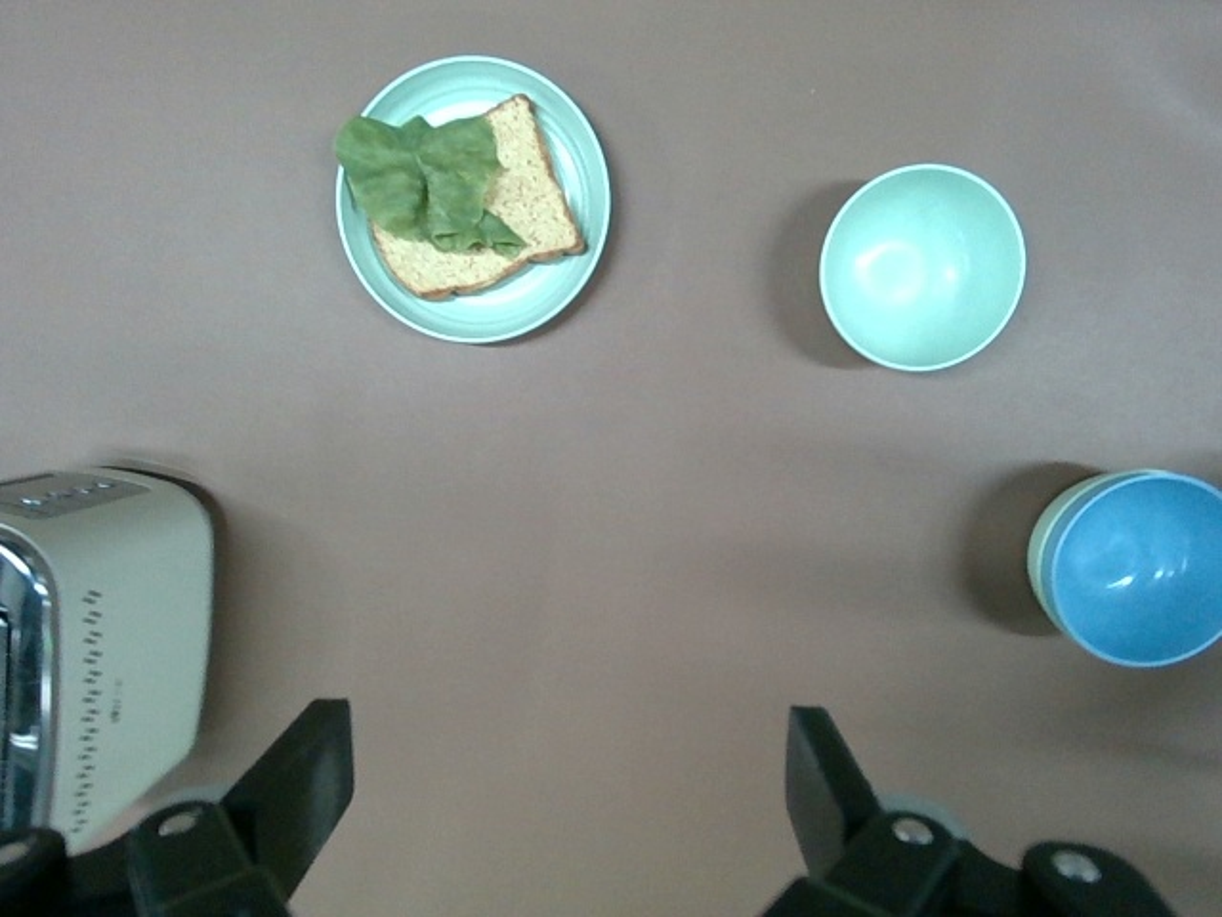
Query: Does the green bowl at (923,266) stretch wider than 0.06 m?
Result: yes
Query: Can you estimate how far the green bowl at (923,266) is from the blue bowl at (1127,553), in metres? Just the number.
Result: 0.259
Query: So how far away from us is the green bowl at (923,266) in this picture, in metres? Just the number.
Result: 0.531
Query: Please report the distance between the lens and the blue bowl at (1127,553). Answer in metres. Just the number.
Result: 0.539
